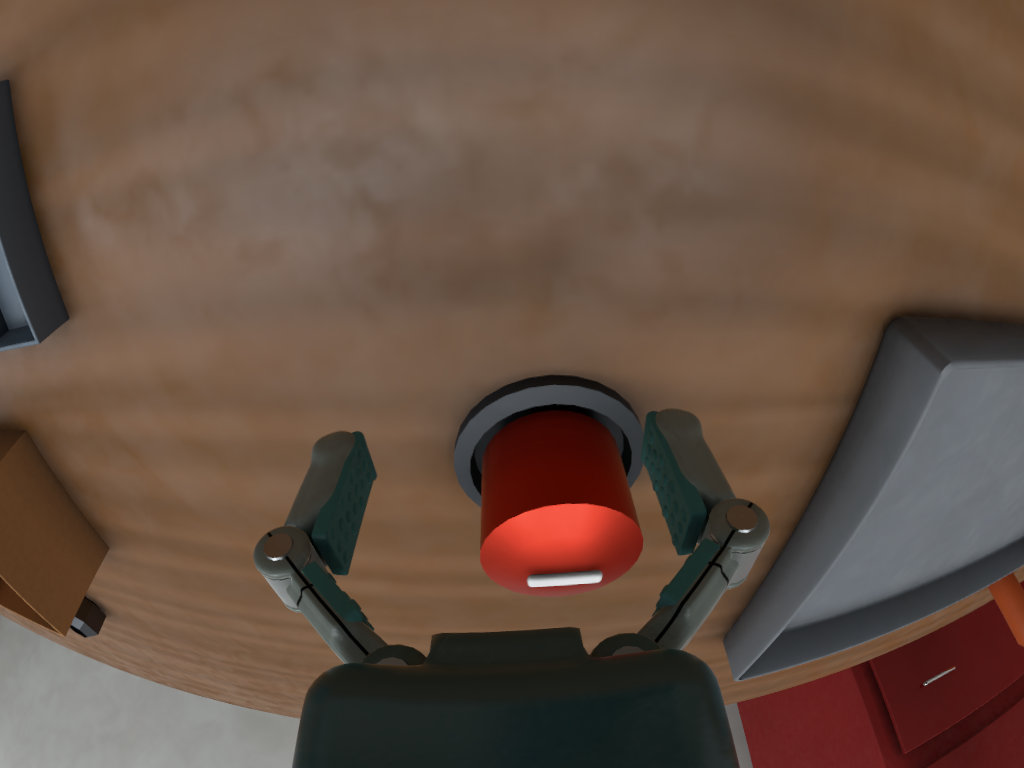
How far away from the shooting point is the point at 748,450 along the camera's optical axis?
243mm

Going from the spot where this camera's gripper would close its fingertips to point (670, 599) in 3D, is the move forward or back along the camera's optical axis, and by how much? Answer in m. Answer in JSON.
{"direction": "back", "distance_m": 0.047}

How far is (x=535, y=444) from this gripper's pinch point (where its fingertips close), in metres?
0.078

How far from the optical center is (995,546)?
382 millimetres

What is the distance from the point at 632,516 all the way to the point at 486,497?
61mm

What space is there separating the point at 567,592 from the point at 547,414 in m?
0.081

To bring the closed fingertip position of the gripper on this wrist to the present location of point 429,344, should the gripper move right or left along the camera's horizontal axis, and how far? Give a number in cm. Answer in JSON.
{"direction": "left", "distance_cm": 3.4}

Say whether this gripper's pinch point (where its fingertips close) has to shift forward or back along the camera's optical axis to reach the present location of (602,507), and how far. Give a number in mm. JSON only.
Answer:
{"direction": "forward", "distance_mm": 49}

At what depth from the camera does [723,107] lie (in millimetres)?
144

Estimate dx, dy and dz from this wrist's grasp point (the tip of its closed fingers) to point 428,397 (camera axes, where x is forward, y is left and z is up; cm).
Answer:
(9.6, 3.7, 0.9)

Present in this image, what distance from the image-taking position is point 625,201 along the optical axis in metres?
0.166

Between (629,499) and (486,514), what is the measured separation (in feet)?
0.192

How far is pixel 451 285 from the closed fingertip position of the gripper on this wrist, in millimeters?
88

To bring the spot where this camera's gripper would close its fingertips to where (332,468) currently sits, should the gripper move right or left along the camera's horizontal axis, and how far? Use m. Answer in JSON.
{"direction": "left", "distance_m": 0.040}

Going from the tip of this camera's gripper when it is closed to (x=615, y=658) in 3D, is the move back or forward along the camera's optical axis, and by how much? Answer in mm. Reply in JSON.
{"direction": "back", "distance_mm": 65}

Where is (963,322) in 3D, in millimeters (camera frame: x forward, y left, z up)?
(186, -263, 36)

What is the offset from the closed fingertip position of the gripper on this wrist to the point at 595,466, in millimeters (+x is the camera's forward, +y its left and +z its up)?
(67, -35, -18)

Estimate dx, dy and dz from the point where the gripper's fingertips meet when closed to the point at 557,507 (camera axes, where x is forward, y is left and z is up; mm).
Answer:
(48, -18, -30)

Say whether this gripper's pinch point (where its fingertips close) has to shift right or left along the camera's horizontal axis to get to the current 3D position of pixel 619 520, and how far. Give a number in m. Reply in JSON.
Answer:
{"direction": "right", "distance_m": 0.042}

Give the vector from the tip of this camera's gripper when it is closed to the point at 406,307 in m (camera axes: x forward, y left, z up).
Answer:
(0.070, 0.042, 0.046)
